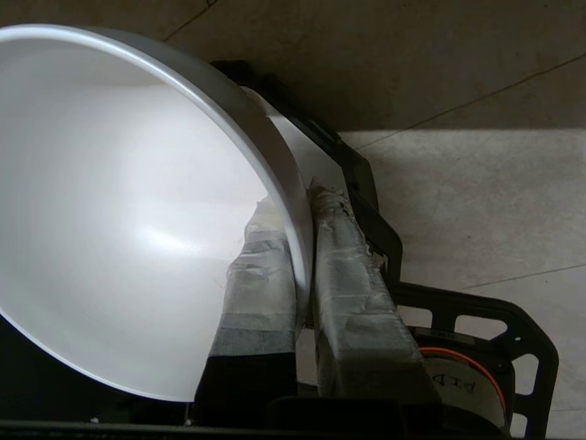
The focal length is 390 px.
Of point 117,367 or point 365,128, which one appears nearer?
point 117,367

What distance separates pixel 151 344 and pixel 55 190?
0.064 metres

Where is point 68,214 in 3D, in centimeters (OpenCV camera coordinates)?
(-7.9, -0.2, 13.3)

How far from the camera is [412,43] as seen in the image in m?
0.608

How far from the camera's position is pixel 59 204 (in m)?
0.131

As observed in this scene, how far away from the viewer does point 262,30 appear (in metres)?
0.657

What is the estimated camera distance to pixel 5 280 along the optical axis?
126 millimetres

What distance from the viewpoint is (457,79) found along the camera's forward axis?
2.014 ft

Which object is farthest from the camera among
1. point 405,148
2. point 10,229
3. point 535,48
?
point 405,148

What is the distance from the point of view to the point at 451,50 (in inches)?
23.55

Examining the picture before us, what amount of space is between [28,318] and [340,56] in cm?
61.7

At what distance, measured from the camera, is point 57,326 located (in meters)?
0.132

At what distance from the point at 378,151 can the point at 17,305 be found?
0.638 meters

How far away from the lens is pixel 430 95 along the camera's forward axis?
0.635 meters

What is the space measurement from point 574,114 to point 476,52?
170mm

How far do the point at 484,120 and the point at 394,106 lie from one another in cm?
13.9

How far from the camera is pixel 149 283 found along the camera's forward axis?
0.473ft

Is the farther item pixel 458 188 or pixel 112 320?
pixel 458 188

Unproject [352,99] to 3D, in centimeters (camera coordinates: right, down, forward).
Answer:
(9.9, -20.1, 66.8)

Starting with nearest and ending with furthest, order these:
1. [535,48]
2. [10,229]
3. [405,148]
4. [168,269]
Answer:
[10,229]
[168,269]
[535,48]
[405,148]

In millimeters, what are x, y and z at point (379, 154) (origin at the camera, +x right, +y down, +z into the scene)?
(150, -114, 701)

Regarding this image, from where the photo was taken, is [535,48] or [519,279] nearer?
[535,48]

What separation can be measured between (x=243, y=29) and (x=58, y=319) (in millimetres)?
642
